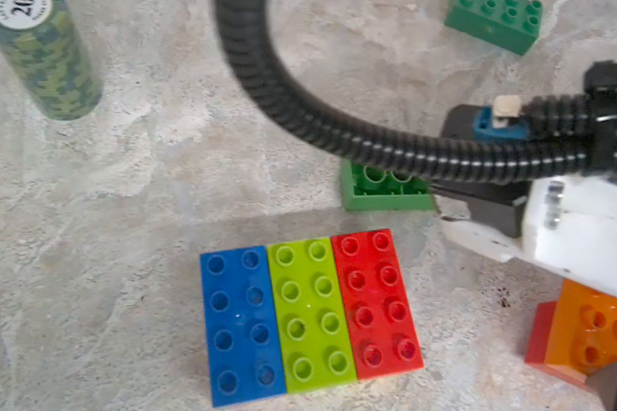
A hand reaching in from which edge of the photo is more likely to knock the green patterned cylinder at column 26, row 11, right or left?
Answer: left
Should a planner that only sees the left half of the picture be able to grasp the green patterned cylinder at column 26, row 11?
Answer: yes
